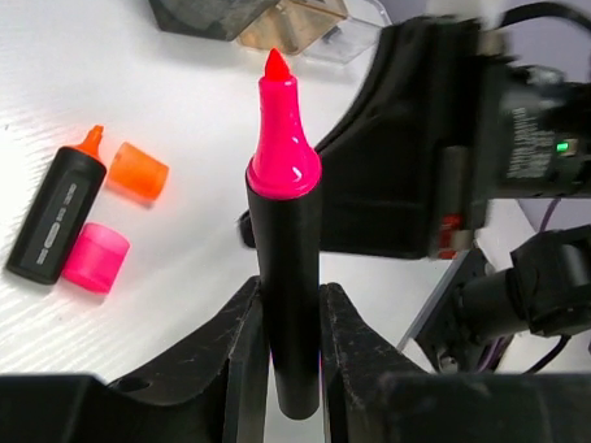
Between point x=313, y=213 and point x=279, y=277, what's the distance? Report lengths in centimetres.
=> Around 1.9 cm.
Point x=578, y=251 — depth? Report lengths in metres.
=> Around 0.415 m.
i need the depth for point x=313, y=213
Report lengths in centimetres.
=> Around 11.1 cm.
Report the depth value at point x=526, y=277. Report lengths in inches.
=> Around 17.3 in.
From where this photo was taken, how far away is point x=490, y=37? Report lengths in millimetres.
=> Around 186 mm.
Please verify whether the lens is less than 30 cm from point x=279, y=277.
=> Yes.
